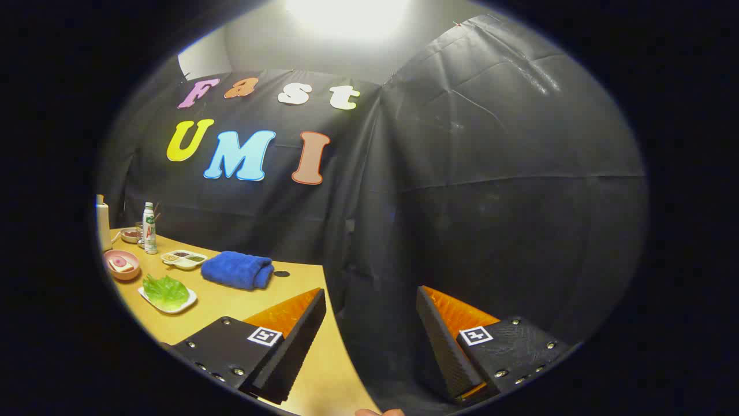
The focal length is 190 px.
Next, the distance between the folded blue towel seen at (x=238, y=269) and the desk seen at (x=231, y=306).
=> 13.6 centimeters
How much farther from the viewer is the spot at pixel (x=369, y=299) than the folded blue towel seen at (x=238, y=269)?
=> 33.2 centimeters
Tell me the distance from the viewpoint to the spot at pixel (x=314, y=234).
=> 92.1 centimeters
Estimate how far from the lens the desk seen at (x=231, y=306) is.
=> 28.0 centimeters
